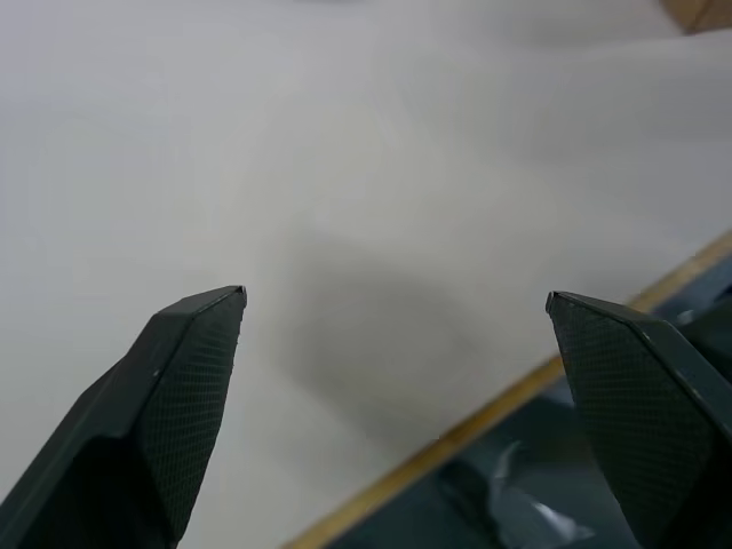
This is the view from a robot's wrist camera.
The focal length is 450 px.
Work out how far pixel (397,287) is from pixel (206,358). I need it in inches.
2.4 inches.
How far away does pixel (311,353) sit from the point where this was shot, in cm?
11.6 centimetres.
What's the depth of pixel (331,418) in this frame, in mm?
111 millimetres.
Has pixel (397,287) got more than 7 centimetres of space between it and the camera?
Yes.
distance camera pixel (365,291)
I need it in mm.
126 millimetres.
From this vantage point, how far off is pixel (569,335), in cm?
9.8 centimetres.
